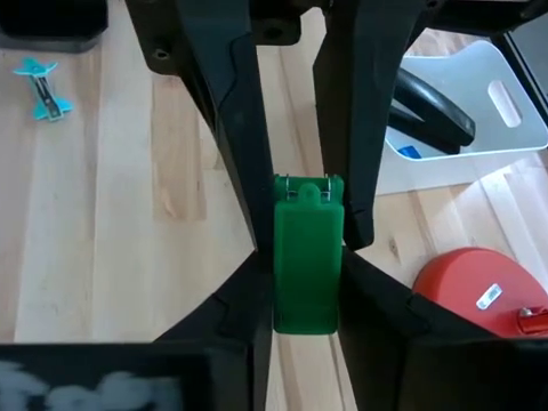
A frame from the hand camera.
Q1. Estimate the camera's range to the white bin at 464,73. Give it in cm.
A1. 41.1

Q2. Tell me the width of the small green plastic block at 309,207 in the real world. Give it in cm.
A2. 1.6

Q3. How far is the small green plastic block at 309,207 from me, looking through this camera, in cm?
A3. 8.9

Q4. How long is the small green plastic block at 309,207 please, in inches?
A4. 1.6

